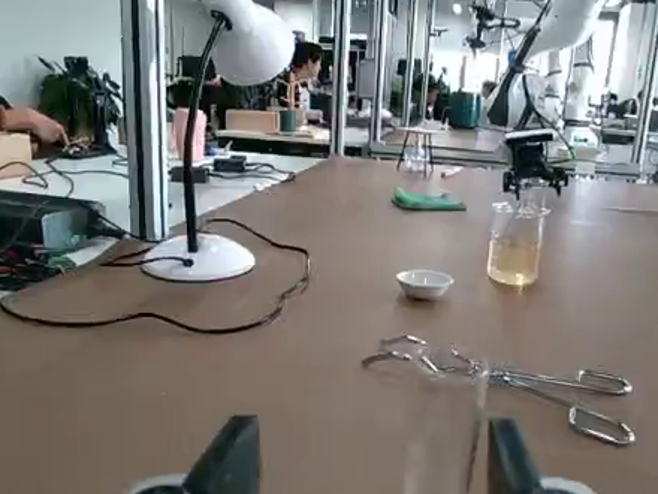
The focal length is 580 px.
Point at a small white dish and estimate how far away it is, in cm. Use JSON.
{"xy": [422, 285], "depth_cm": 67.4}
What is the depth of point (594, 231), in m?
1.14
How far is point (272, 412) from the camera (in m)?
0.43
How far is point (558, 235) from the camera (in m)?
1.07
